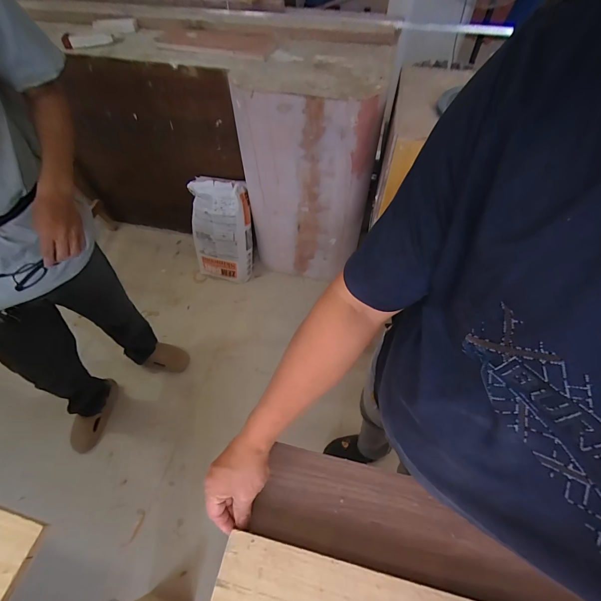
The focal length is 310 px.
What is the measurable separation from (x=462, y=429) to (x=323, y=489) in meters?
0.242

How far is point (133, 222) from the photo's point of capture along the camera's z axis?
1943mm

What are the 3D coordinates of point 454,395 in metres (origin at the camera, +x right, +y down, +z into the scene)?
(0.139, 0.086, 0.281)

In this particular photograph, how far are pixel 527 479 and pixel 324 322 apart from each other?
223 millimetres

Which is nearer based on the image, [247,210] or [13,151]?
[13,151]

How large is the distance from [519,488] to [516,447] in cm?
3.3

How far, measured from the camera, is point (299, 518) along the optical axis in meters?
0.417

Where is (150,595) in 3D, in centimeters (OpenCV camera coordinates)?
(-43.6, 85.9, 91.1)

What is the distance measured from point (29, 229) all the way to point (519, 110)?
2.744 feet

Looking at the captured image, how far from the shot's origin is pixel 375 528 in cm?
40.9

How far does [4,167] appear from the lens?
585 mm

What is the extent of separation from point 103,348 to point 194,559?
3.232ft

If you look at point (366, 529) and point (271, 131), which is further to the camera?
point (271, 131)

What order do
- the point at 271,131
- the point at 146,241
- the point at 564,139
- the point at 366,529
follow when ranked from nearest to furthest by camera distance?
the point at 564,139 → the point at 366,529 → the point at 271,131 → the point at 146,241

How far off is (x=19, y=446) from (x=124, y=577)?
0.871m

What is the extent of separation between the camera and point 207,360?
4.699 feet

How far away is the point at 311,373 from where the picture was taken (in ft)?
1.227

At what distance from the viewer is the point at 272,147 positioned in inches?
42.34

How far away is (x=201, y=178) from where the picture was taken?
141.3 cm

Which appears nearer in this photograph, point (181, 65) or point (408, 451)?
point (408, 451)

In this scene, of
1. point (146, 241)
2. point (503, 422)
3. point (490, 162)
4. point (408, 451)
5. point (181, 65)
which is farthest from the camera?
point (146, 241)

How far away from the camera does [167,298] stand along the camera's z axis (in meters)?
1.538

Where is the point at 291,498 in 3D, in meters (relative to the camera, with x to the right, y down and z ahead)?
(-0.013, 0.270, 0.427)
